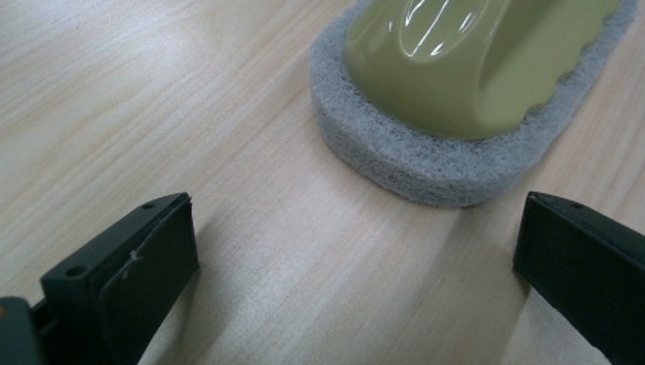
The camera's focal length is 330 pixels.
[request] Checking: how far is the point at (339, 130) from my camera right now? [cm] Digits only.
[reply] 9.8
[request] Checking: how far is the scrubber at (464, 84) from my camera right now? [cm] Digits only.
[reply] 8.1
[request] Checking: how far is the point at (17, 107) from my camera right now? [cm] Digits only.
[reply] 12.2
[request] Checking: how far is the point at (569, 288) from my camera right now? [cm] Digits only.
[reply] 7.1
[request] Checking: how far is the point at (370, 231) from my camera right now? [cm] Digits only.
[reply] 10.3
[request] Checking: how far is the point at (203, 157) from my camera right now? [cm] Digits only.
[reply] 11.3
